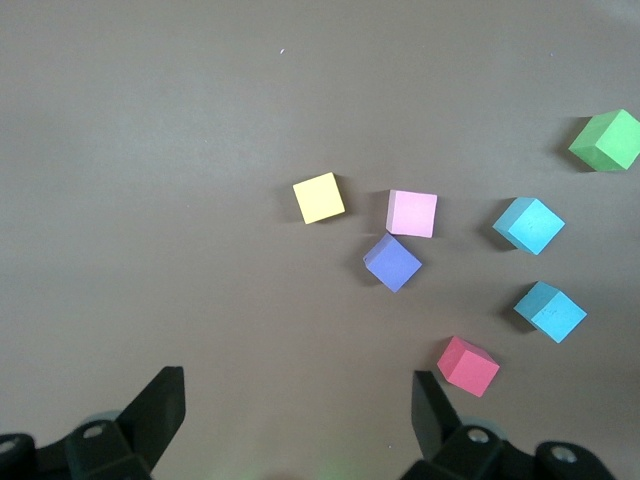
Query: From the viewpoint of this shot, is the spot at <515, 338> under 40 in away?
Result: yes
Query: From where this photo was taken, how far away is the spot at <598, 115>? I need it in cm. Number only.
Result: 57.7
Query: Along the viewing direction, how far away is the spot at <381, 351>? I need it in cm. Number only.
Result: 65.9
